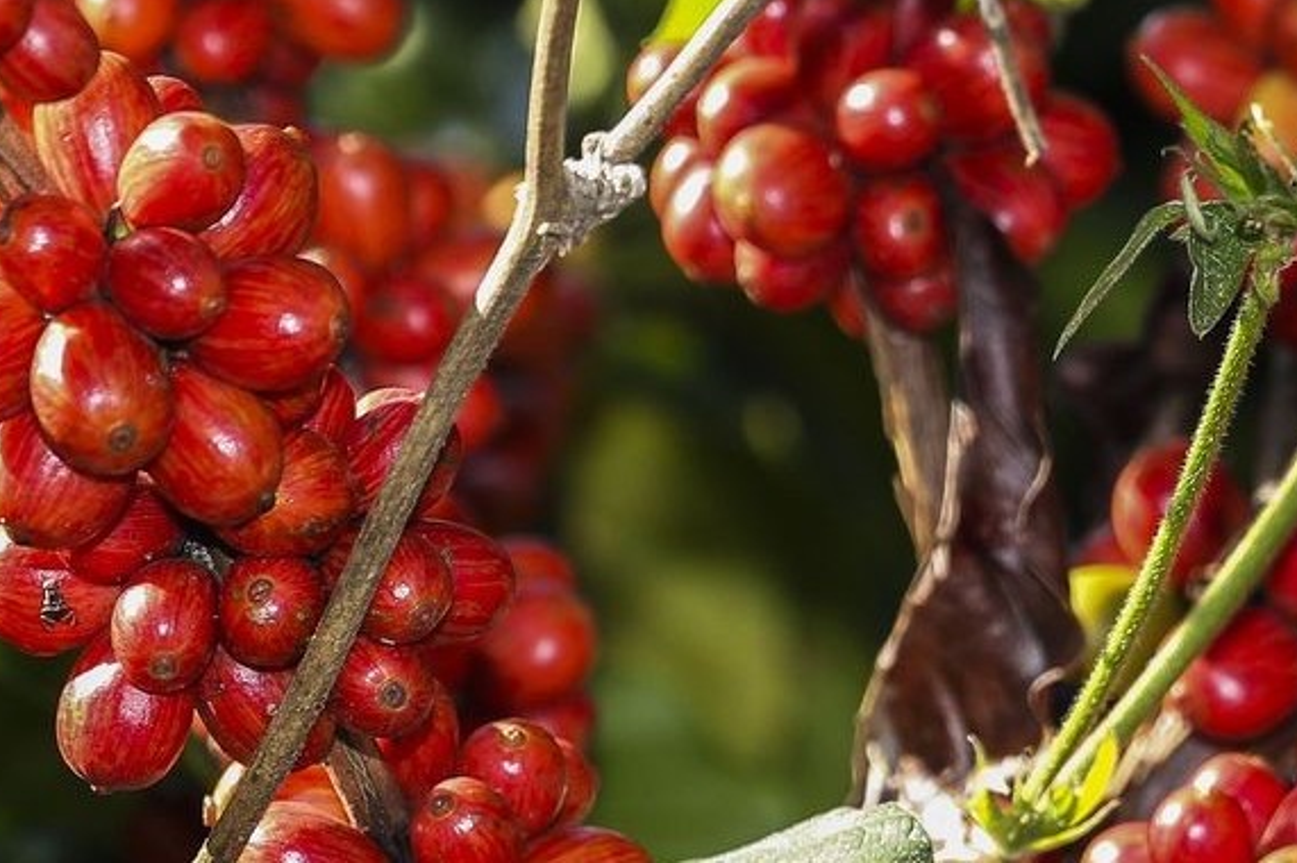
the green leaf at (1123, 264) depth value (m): 0.361
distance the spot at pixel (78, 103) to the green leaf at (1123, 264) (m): 0.093
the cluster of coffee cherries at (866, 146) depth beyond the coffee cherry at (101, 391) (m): 0.101
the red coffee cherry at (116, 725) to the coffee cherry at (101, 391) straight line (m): 0.036
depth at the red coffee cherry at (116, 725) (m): 0.372
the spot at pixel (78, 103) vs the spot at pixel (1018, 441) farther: spot at pixel (1018, 441)
